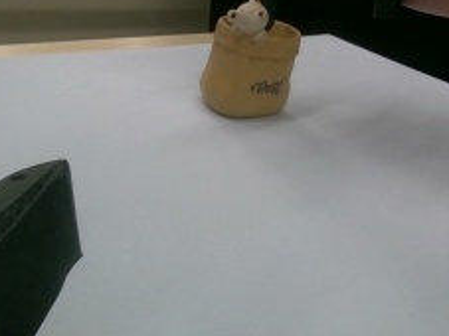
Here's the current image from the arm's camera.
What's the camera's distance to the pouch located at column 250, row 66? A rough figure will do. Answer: 0.36 m.
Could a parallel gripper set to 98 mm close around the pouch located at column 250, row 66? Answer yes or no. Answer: Yes.
